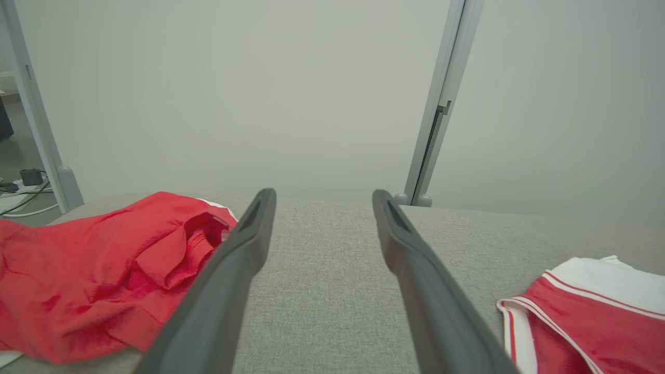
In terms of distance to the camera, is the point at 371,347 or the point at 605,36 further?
the point at 605,36

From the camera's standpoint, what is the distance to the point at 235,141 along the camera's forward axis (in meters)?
0.66

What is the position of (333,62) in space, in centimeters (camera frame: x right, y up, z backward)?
(0.4, 27.2, -57.6)

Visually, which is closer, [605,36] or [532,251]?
[532,251]

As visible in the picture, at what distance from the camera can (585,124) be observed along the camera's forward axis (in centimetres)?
62.3

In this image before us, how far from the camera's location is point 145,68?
0.58 m

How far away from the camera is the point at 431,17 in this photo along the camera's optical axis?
0.54m

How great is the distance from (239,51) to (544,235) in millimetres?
674

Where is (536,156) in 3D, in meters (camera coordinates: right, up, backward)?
(0.544, 0.068, -0.665)

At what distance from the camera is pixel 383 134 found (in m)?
0.65

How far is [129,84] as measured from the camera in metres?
0.59

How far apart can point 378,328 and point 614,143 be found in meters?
0.86

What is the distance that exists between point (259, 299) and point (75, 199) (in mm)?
867

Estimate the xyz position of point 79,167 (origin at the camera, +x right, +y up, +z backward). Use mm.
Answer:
(-717, 42, -693)

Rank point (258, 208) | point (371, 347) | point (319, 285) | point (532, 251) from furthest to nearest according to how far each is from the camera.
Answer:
point (532, 251), point (319, 285), point (371, 347), point (258, 208)

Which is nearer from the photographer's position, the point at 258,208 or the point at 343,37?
the point at 258,208

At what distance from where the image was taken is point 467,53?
1.855ft

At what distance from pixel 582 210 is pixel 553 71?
1.447ft

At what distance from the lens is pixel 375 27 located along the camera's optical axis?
1.790 feet

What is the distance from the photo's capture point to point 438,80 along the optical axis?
1.952ft

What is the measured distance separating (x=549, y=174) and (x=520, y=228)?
0.44 m

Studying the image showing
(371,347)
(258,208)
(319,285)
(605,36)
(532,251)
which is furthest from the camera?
(605,36)

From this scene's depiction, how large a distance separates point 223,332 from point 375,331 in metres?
0.18
